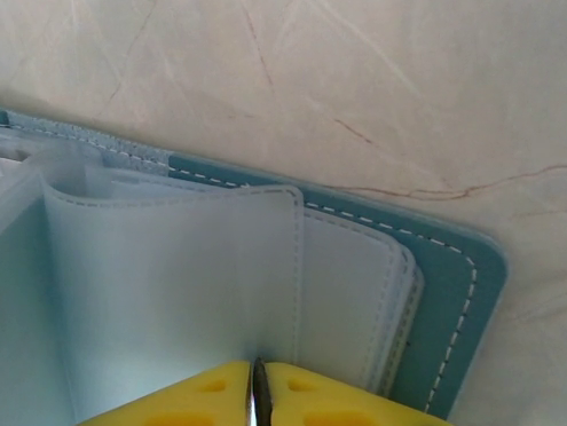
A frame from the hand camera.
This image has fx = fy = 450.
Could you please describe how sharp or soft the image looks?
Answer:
The image looks somewhat soft and slightly grainy.
Camera-to-teal cover at [469, 293] range? Report lengths in cm. A rough figure will do.
Answer:
7 centimeters
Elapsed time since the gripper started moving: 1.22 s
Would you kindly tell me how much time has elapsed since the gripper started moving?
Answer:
The elapsed time is 1.22 seconds.
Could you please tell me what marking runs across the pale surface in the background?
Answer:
Thin brownish, vein-like lines
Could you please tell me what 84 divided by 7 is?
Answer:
It is 12
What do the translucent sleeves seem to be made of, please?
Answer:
Clear, flexible plastic
